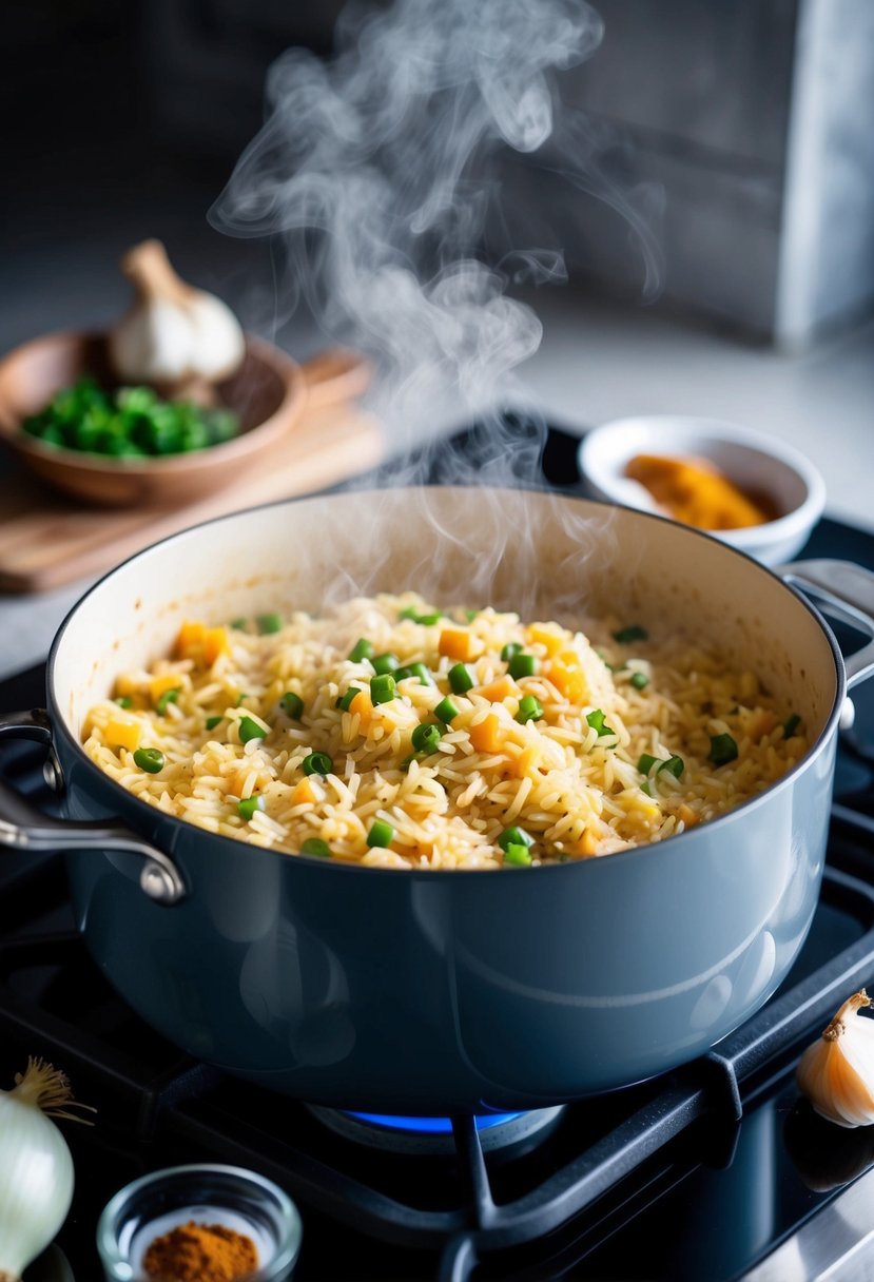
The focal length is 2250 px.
Which one is less deep in the scene, the pot rim @ 328,865 or the point at 209,1085?
the pot rim @ 328,865
From the camera, how far is the rice @ 488,757?
roughly 74.8 cm
Range to the orange spice in bowl @ 696,492?
roughly 108.7 cm
camera distance: the gas burner @ 441,1129 less than the point at 686,264? True or false?
true
